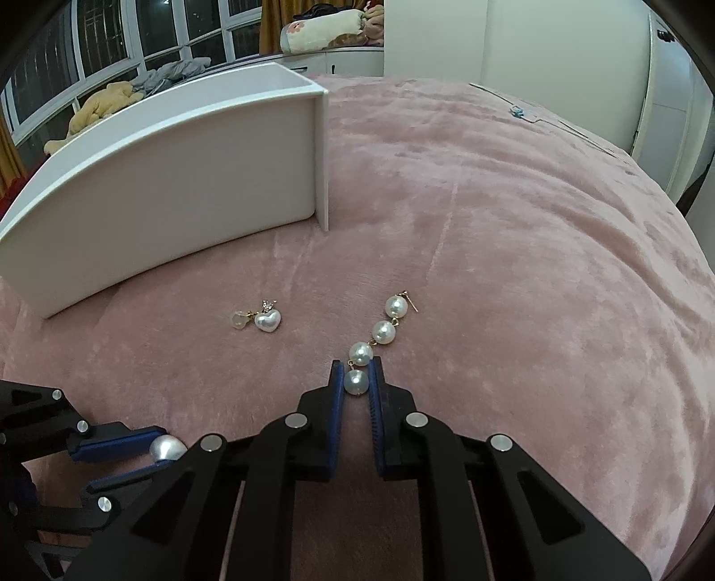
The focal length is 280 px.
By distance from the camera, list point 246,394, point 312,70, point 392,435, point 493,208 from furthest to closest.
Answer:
1. point 312,70
2. point 493,208
3. point 246,394
4. point 392,435

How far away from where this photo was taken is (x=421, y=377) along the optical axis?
4.59 inches

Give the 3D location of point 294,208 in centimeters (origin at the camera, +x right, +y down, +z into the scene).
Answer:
(-4.2, -6.0, 17.5)

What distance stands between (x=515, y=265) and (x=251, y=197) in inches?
6.60

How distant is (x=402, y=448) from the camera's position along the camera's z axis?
72mm

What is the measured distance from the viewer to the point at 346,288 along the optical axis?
0.485 feet

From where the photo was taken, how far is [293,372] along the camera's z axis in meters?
0.12

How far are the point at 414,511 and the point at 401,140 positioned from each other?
0.30 m

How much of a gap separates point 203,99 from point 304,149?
17.4 centimetres

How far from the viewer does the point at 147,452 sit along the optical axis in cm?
9.3

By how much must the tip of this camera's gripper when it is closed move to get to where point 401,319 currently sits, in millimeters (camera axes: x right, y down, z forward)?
(21, -25, 5)

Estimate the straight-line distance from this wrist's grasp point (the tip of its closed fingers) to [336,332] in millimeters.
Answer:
23

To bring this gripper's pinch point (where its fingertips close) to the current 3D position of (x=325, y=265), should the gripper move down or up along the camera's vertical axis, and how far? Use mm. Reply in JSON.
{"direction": "up", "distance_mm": 55}

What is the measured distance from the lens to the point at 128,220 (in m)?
0.12

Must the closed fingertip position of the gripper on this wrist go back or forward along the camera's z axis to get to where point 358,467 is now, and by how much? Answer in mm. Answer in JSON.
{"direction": "back", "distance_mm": 32}

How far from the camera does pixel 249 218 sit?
16.6 cm

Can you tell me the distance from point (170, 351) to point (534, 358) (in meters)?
0.19

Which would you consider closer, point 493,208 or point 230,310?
point 230,310

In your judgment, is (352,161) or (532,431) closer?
(532,431)

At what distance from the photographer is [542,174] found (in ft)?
0.69

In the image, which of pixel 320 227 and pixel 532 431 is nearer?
pixel 532 431

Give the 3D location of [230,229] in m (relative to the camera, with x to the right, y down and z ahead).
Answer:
(-0.085, -0.045, 0.166)

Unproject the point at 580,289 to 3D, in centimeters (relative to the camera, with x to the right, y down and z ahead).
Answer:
(14.2, -0.5, 13.2)

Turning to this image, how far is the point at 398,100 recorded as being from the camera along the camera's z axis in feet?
1.06

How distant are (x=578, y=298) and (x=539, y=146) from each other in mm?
236

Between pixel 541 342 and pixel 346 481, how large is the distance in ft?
0.38

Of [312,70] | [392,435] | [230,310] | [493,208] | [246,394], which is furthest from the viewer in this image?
[312,70]
